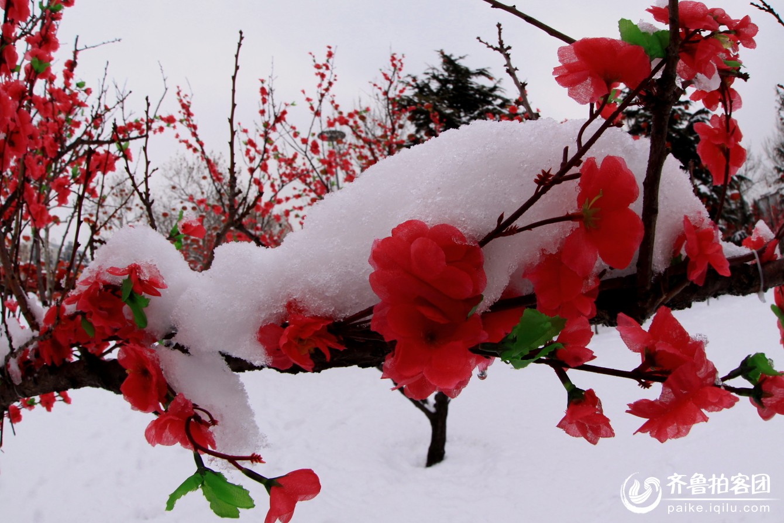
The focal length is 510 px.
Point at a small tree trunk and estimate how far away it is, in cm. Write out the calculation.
Position in the image: (437, 430)
Opposite edges: (433, 465), (442, 393)
Size in pixels = √((442 − 433)² + (465 − 393)²) = 73 px
Real size ≈ 35.0 cm
Depth = focal length × real size ÷ size in pixels = 510 × 35.0 ÷ 73 = 244.5 cm
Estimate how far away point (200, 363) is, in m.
0.654
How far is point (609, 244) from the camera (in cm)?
45.9
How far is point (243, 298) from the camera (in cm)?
60.6
